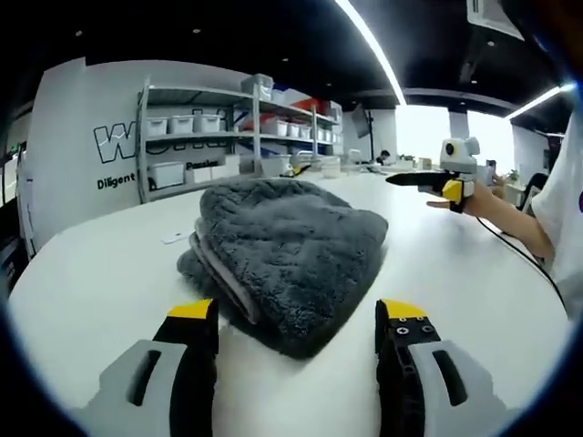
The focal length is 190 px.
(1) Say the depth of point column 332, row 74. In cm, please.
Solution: Estimated at 345.5 centimetres.
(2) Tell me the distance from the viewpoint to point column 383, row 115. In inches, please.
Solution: Close to 207.9 inches.
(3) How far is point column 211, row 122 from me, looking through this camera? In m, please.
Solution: Roughly 1.928 metres.
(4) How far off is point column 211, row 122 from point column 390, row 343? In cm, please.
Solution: About 243.9 centimetres, straight-line.
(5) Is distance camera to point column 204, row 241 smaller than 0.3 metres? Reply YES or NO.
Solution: YES
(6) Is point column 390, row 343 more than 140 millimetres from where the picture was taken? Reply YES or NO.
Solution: NO
